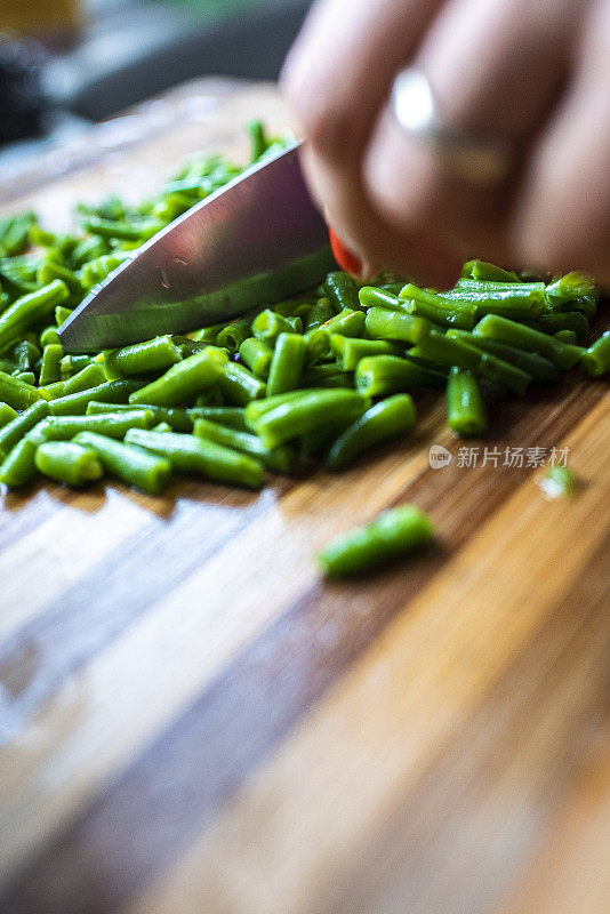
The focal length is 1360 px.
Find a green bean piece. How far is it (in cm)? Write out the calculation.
Location: (201, 457)
Edges: (127, 433), (262, 478)
Apparent span = sqrt((262 - 127)^2 + (478 - 433)^2) = 142 px
Physical span ≈ 3.1 cm
Depth = focal length * physical span / apparent span = 1360 * 3.1 / 142 = 29.7 cm
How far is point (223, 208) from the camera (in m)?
0.344
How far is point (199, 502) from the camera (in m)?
0.297
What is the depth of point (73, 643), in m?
0.268
